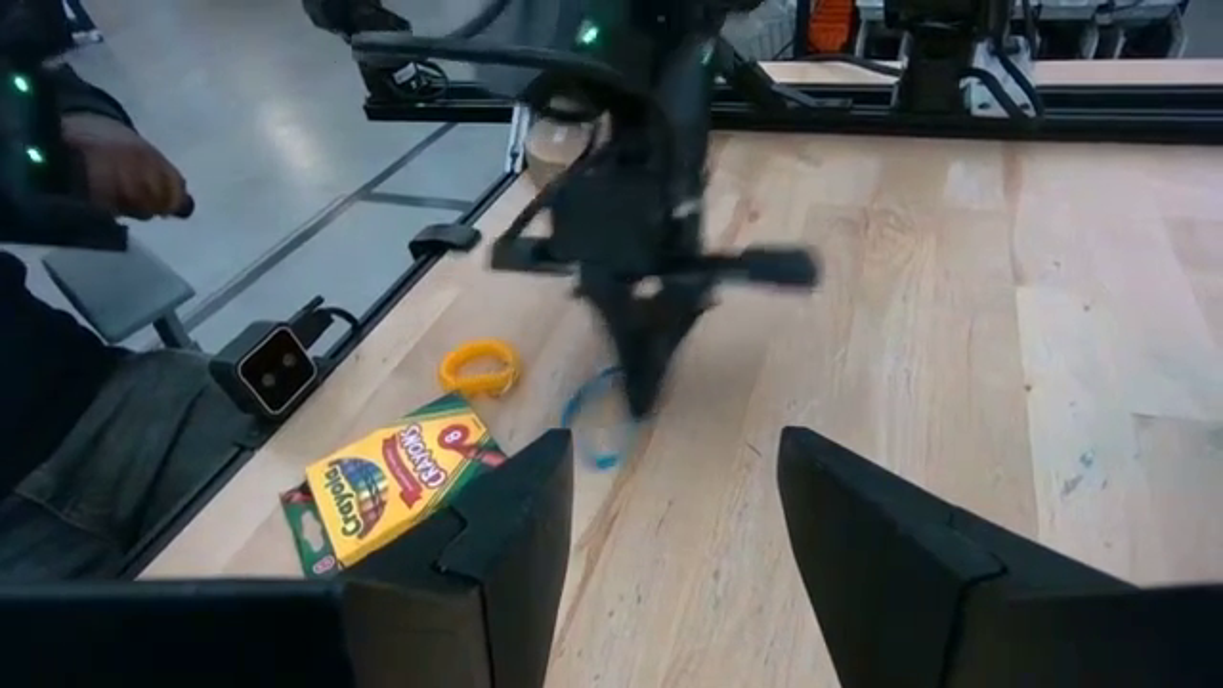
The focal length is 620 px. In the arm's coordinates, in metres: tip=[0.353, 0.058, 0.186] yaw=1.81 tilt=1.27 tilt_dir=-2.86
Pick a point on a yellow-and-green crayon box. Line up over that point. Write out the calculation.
Yellow-and-green crayon box: pixel (392, 476)
Spot straight below the gripper: below the image
Offset right in the image: about -0.154 m
Offset up in the image: about 0.150 m
Image right, in the arm's axes = (cos(yaw), sin(yaw)) = (cos(1.81), sin(1.81)) = (-0.237, 0.972)
Image up, in the arm's axes = (-sin(yaw), cos(yaw)) = (-0.972, -0.237)
Move = offset right * image right + offset up * image up = -0.154 * (-0.237, 0.972) + 0.150 * (-0.972, -0.237) = (-0.109, -0.185) m
Target = tip + move = (0.353, 0.058) + (-0.109, -0.185) = (0.244, -0.127) m
Distance to move = sqrt((-0.109)^2 + (-0.185)^2) = 0.215 m
Lined up before the move (within 0.02 m)? 0.215 >= 0.02, so no
